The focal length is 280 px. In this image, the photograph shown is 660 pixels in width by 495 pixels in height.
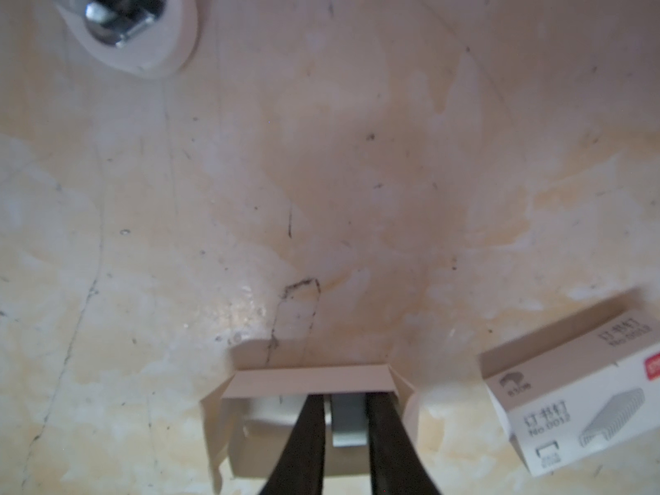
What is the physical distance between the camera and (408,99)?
7.3cm

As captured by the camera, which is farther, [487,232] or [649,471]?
[649,471]

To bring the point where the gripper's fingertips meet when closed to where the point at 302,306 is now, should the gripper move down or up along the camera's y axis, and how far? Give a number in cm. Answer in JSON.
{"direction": "up", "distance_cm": 3.1}

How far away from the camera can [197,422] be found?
107mm

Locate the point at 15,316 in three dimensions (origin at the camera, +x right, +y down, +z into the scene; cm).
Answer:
(-10.1, 2.1, 9.6)

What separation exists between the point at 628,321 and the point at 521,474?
0.072 meters

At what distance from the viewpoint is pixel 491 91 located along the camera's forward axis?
7.2 centimetres

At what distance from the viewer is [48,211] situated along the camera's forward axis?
85 millimetres

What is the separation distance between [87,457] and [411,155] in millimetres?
157

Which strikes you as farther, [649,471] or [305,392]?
[649,471]

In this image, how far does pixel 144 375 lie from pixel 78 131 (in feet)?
0.246

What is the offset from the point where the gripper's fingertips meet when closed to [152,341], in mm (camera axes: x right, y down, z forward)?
(-63, -19, 2)

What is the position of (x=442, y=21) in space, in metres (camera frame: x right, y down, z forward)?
(0.029, -0.054, 0.068)

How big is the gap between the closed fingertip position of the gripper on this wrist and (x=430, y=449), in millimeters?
46

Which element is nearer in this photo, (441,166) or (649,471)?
(441,166)

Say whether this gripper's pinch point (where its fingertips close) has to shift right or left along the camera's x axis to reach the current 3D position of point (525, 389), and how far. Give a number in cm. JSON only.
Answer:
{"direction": "right", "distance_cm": 5.8}

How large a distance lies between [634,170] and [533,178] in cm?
3.0

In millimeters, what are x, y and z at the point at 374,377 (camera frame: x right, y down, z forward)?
(15, 39, 89)

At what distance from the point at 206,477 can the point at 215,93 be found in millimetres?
132

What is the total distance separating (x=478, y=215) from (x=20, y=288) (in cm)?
14.4

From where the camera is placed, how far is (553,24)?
6.7 cm

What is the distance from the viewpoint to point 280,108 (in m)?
0.075

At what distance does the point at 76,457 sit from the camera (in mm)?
113

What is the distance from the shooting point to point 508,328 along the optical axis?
0.092 metres

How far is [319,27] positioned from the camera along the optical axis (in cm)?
6.9
